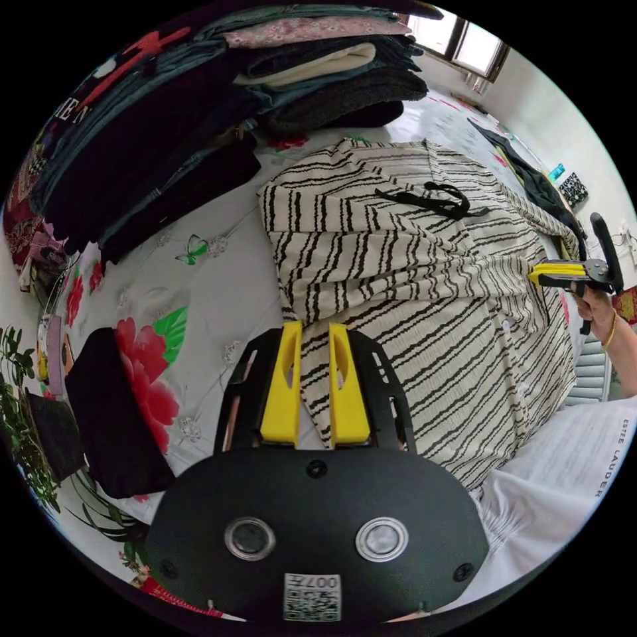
Tell me the distance between point <460, 239> and point <421, 443>. Answer in centimetres.
24.9 cm

What is the Euclidean distance between point <410, 279> and point <167, 267>? Answer in centimetres.
29.3 cm

how far between point <326, 421> and point <249, 329>
Answer in centimetres.
11.6 cm

Check whether the distance from the camera to point <249, 329> is below 10 cm. Yes or no?
no

How far away does point <210, 341> sit from the point where this was shot? Answer in centimetres.
17.3 cm

Point <460, 239> — depth? Answer in centimetres.
18.7 cm

Seen from the camera, which is farther off, point <421, 443> or point <167, 267>?
point <167, 267>

